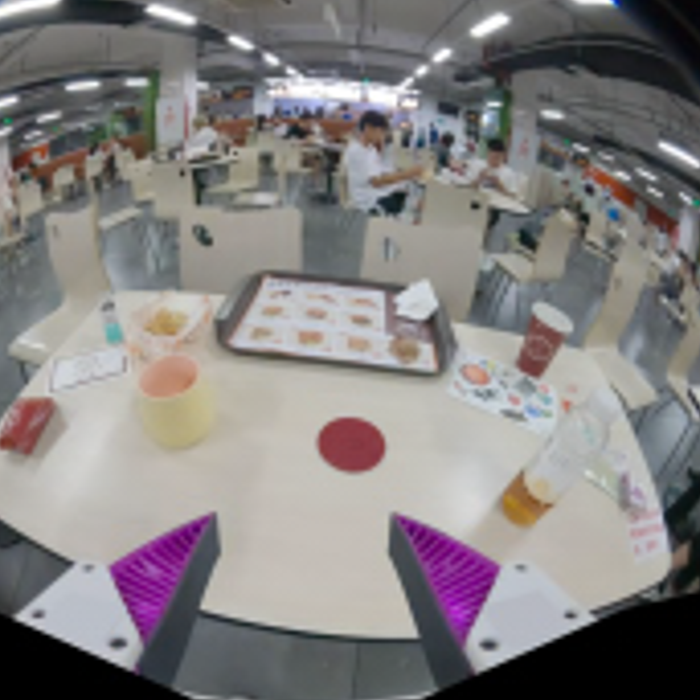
Question: Need depth of the round white table at (259, 505) from the camera.
Answer: The camera sees the round white table at (259, 505) at a depth of 14.6in.

Question: please estimate depth for the patterned plate at (497, 390)
Answer: The depth at the patterned plate at (497, 390) is 23.1in.

Question: Is the spot at pixel (472, 284) nearer to the camera than the red cup at (546, 341), or the other way round?
Answer: Between the red cup at (546, 341) and the spot at pixel (472, 284), the one closer to the camera is the red cup at (546, 341).

Question: What depth does the camera see the red round coaster at (350, 444) at?
Answer: The range from the camera to the red round coaster at (350, 444) is 18.1in.

